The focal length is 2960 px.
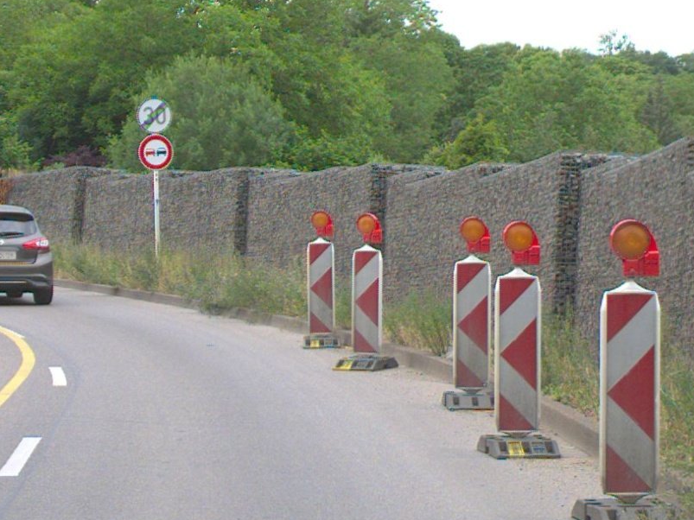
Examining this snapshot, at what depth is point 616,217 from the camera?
90.8 ft

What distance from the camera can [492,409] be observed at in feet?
78.1

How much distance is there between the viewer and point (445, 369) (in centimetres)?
2925

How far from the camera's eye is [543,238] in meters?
29.9

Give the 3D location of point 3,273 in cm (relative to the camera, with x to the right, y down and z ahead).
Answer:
(-507, 20, 4368)

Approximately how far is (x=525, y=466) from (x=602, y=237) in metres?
9.29

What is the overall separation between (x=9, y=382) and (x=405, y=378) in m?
3.92

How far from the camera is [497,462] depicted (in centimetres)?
1928

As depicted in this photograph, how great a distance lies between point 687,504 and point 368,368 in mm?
12801

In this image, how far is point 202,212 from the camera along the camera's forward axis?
168ft

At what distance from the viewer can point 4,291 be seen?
144ft

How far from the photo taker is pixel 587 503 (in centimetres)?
1667

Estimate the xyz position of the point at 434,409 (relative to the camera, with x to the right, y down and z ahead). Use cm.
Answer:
(71, 120, 2411)

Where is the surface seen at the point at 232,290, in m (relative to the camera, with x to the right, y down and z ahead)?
(-1.65, 0.43, 42.41)

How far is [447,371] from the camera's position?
28.9 meters
